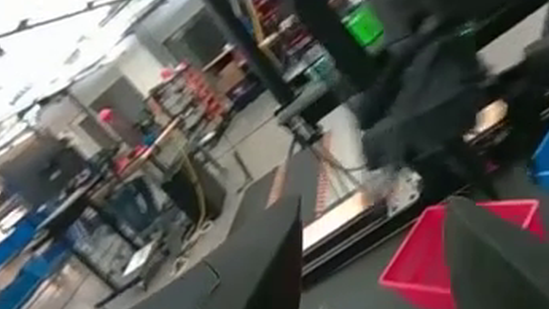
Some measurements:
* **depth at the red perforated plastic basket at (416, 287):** 20.0 inches
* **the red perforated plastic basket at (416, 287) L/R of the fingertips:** right
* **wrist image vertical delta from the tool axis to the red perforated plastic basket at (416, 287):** 10.5 inches down
